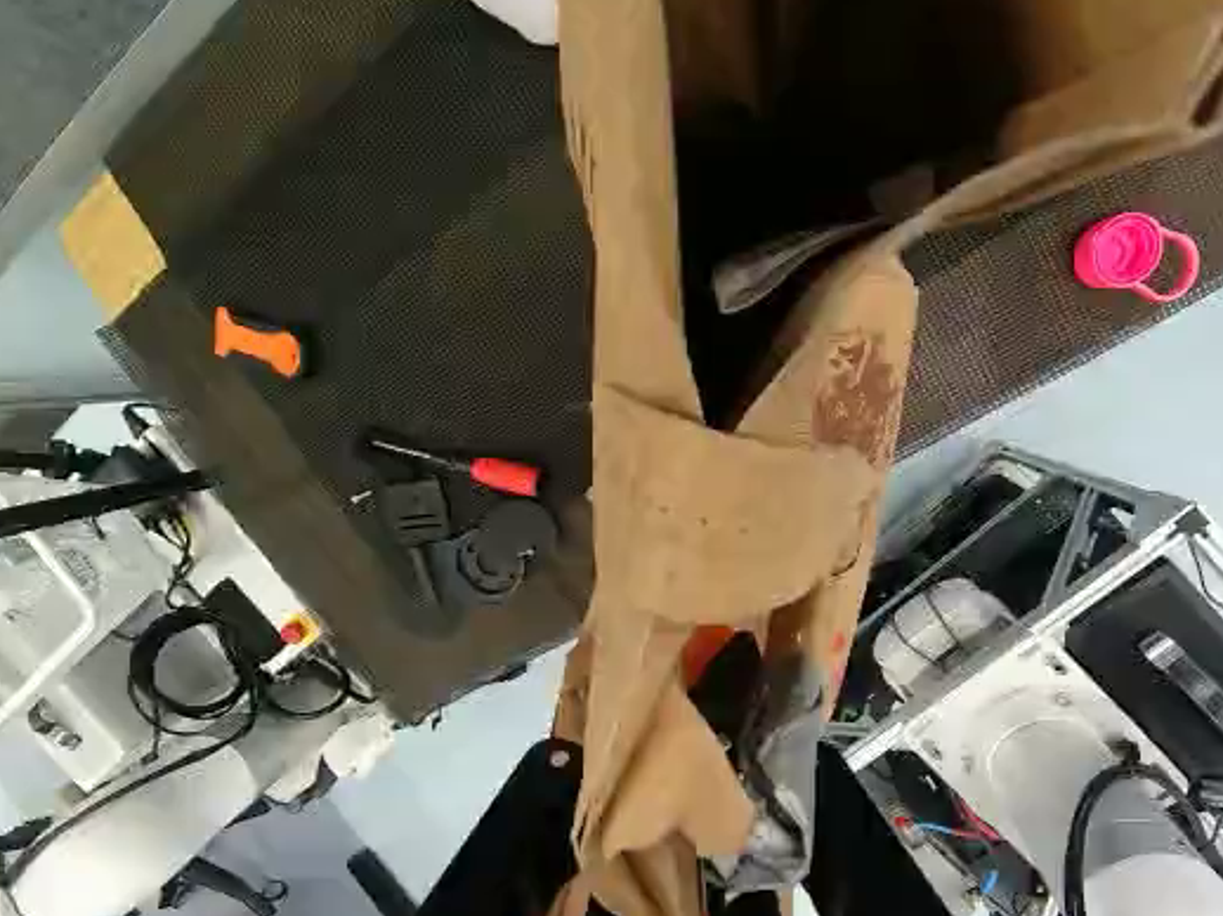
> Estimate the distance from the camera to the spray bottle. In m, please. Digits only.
Not in frame.
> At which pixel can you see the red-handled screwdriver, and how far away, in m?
(506, 473), 0.505 meters
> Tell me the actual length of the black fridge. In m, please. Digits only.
No black fridge in view.
